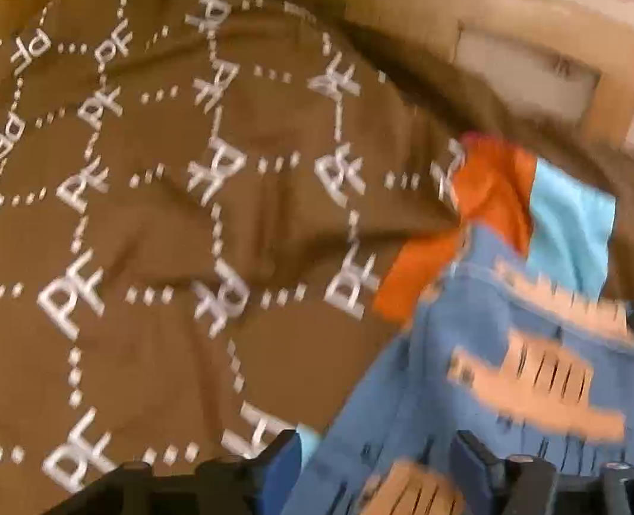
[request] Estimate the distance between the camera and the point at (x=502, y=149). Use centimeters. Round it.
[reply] 24
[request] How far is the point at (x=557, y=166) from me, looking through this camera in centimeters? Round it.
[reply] 25
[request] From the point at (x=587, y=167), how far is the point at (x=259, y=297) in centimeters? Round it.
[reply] 22
